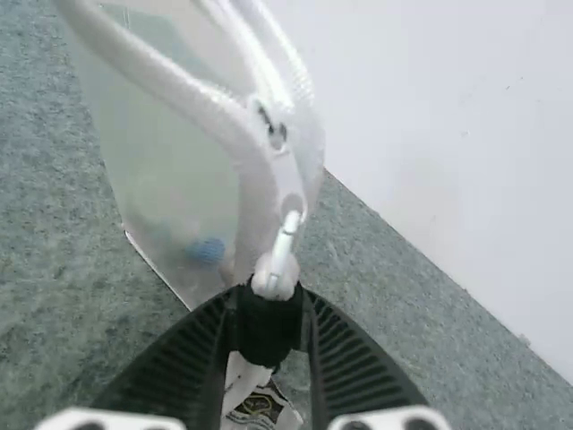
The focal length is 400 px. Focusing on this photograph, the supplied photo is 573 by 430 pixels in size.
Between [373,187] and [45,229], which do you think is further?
[373,187]

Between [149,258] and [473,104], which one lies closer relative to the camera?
[149,258]

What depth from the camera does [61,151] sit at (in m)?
0.293

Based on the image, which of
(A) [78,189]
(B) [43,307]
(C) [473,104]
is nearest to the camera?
(B) [43,307]

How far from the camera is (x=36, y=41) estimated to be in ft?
1.218

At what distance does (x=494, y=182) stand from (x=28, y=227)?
36.0cm

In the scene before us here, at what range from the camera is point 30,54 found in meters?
0.355

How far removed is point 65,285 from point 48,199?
6.7cm

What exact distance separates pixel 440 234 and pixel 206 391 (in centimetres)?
35.1

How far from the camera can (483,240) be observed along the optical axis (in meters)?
0.378

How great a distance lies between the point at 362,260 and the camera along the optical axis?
355 millimetres

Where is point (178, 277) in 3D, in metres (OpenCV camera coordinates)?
(-0.068, 0.036, 0.236)

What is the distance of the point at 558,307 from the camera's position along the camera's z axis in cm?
35.0

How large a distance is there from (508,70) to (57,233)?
0.358 metres

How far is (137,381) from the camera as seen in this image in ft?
0.267

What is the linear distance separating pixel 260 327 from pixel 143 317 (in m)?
0.145

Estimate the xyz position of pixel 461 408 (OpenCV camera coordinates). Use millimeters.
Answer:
(118, 137, 286)

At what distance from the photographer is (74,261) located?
240 mm

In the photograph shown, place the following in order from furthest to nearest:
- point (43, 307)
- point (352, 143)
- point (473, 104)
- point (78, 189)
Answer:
point (352, 143) → point (473, 104) → point (78, 189) → point (43, 307)

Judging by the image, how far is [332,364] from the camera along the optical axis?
0.309 ft

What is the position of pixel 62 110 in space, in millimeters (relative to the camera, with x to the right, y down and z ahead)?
(-185, -83, 323)

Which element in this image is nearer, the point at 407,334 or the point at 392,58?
the point at 407,334

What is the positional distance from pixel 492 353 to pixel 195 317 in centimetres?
31.8
